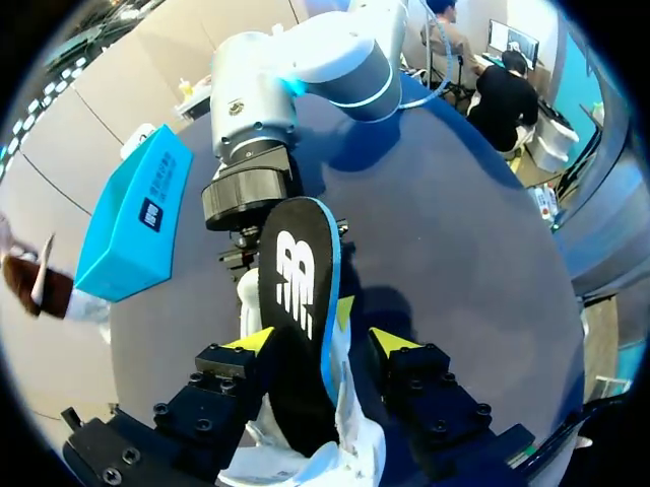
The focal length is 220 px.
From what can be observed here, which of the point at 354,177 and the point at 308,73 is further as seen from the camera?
the point at 354,177

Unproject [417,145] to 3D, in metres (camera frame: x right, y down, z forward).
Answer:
(0.160, -0.174, 0.309)

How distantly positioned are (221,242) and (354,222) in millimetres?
211

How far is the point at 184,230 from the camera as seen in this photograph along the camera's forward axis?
360 millimetres

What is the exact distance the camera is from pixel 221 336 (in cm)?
25.6

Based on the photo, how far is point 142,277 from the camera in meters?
0.290

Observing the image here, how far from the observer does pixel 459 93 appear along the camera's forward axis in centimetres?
118.1

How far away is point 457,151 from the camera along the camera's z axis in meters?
0.286

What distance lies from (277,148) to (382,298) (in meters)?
0.188

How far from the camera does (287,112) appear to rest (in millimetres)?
178

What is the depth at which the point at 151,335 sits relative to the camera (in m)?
0.285

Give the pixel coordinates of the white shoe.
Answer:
(335, 450)

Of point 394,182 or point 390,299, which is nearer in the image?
point 390,299

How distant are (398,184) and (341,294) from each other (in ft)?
0.573

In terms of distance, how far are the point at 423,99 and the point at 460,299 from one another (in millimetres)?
402

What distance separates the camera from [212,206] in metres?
0.127

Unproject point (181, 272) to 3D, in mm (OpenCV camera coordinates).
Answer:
(-252, 43, 320)

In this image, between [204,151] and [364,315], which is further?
[204,151]
